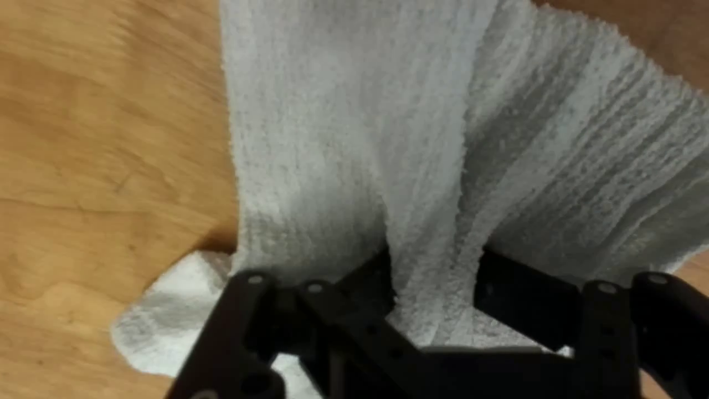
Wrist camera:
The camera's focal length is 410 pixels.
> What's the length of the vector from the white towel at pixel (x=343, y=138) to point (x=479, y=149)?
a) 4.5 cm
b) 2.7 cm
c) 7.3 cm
a) 4.5 cm
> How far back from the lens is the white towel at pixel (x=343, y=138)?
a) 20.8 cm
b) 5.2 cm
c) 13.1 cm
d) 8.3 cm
c) 13.1 cm
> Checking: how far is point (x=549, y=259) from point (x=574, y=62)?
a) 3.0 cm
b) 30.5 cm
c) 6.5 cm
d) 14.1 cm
c) 6.5 cm
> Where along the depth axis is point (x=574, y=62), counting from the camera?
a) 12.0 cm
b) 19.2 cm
a) 12.0 cm
